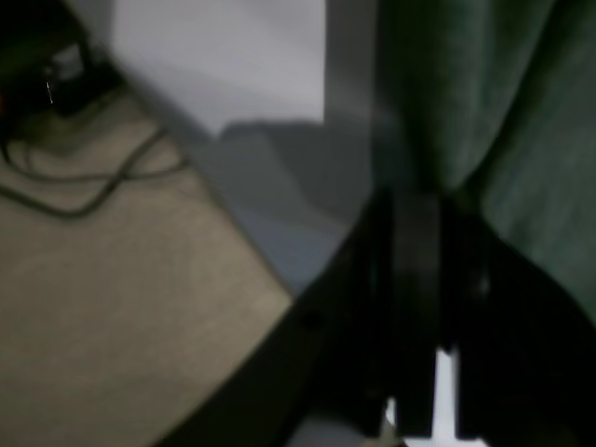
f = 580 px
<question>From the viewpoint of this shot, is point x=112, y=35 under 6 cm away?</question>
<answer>Nope</answer>
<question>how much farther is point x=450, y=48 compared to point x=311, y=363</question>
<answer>4 cm</answer>
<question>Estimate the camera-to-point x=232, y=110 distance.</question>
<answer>14 cm</answer>
